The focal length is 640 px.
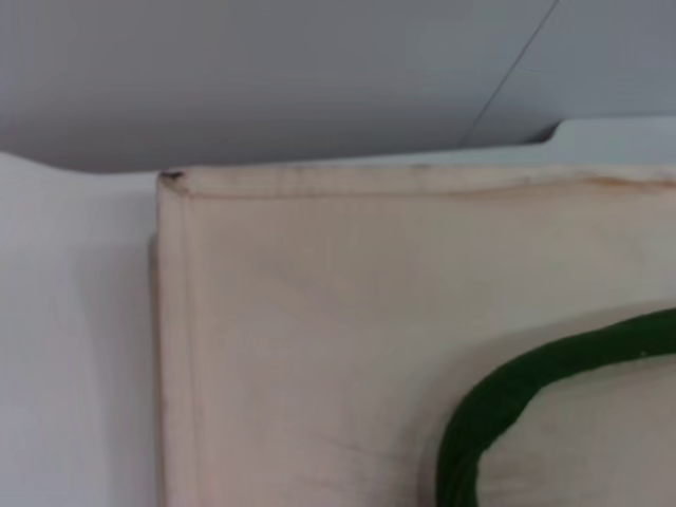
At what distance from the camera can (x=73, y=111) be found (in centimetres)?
33.4

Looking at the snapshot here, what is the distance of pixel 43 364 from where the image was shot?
281 millimetres

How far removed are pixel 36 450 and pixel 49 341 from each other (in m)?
0.05

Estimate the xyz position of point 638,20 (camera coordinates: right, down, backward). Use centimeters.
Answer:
(18.8, -14.4, -39.6)

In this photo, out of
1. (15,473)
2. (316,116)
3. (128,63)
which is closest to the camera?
(15,473)

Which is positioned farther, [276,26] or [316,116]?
[316,116]

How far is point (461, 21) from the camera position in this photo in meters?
0.35

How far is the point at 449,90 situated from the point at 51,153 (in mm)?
240

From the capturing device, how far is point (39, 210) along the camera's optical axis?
0.31m

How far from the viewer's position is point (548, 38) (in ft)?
1.28

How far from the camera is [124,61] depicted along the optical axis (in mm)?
314

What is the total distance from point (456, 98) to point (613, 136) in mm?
149

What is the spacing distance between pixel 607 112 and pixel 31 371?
425mm

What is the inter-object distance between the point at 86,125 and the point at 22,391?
0.15 meters

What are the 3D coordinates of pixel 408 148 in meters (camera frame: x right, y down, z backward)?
(0.055, -0.078, -0.462)

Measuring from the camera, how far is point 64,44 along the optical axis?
11.60 inches

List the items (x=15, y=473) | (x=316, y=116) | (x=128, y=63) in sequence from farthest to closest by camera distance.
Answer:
(x=316, y=116) → (x=128, y=63) → (x=15, y=473)

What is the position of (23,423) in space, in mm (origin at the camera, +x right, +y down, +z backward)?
(-126, 69, -268)

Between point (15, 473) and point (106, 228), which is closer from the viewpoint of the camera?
point (15, 473)

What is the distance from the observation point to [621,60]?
0.43 meters

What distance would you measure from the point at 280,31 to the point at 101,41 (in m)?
0.09

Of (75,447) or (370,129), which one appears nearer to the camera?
(75,447)

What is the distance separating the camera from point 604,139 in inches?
19.11
